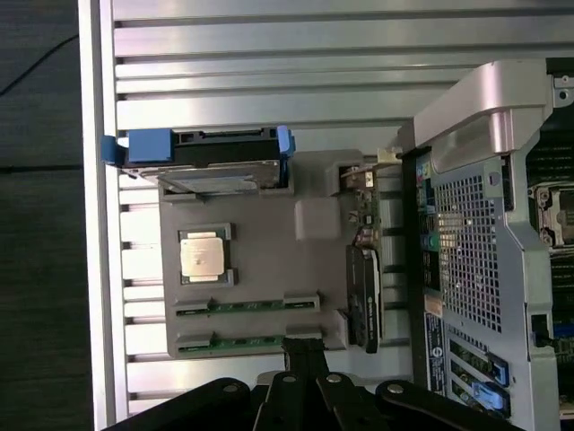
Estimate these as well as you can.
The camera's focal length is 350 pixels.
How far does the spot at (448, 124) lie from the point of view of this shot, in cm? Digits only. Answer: 26.6
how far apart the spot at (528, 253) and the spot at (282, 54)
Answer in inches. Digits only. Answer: 12.1
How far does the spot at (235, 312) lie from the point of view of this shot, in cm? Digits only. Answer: 36.6
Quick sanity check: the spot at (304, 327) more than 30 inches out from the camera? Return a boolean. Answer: false
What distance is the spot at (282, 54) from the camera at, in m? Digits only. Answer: 0.386
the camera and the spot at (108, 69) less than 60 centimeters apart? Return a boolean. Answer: true
